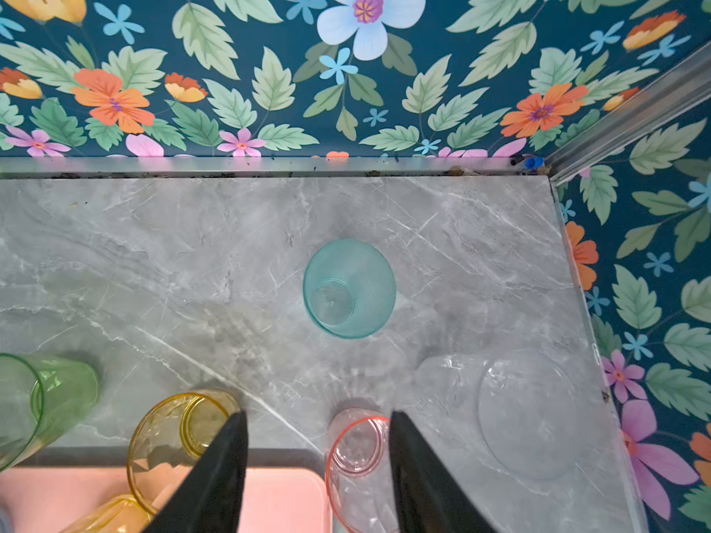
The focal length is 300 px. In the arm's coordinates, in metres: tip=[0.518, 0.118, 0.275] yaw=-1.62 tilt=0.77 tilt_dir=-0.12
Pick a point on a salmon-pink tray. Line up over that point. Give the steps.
Salmon-pink tray: pixel (45, 496)
Going straight down, the gripper lands at: (297, 375)
Error right in the picture: about -0.242 m
Error up in the picture: about -0.100 m
Picture right, in the arm's axes = (cos(yaw), sin(yaw)) = (cos(-1.62), sin(-1.62)) = (-0.049, -0.999)
Picture up, in the arm's axes = (-sin(yaw), cos(yaw)) = (0.999, -0.049)
Move = error right * picture right + error up * picture up = -0.242 * (-0.049, -0.999) + (-0.100) * (0.999, -0.049) = (-0.088, 0.247) m
Target = tip + move = (0.518, 0.118) + (-0.088, 0.247) = (0.430, 0.365) m
Length of the move = sqrt((-0.088)^2 + 0.247^2) = 0.262 m
Lined up to begin with (within 0.02 m)? 0.262 >= 0.02, so no
